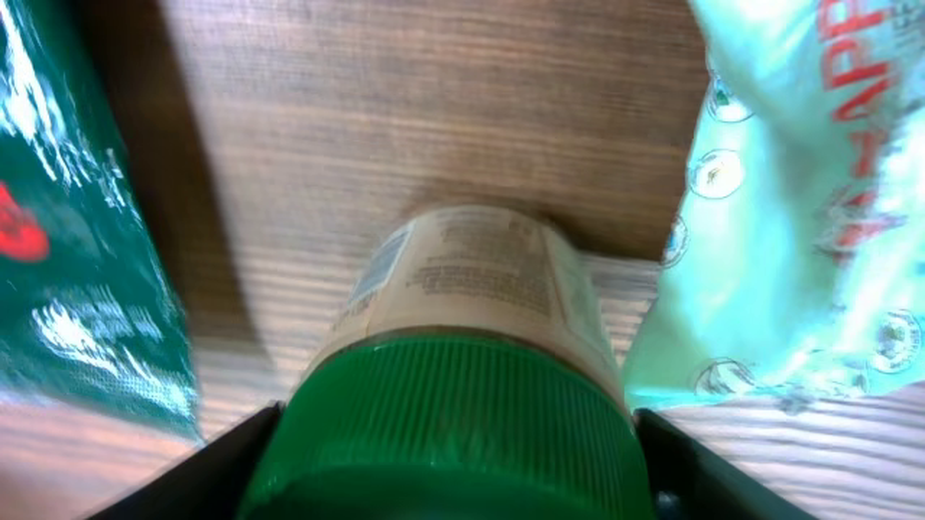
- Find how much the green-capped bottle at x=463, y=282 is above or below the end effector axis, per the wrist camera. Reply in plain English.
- Target offset 0.028 m up.
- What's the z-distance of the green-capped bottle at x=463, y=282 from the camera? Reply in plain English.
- Maybe 0.093 m.
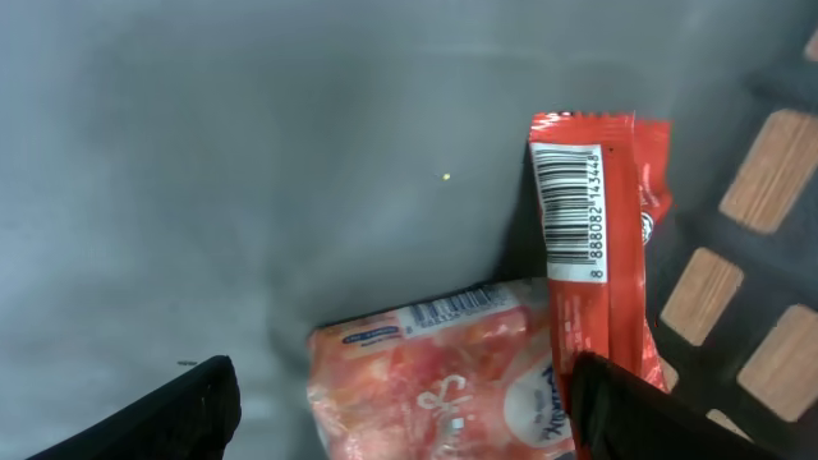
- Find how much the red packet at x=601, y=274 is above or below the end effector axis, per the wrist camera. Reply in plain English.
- Target offset 0.022 m up.
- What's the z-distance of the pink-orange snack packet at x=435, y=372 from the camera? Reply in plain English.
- Maybe 0.105 m.
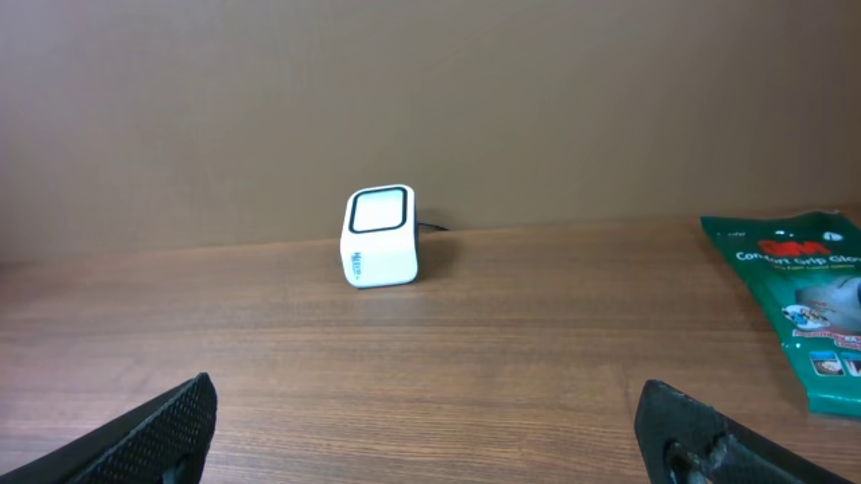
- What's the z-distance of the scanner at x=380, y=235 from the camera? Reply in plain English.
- Maybe 0.508 m.
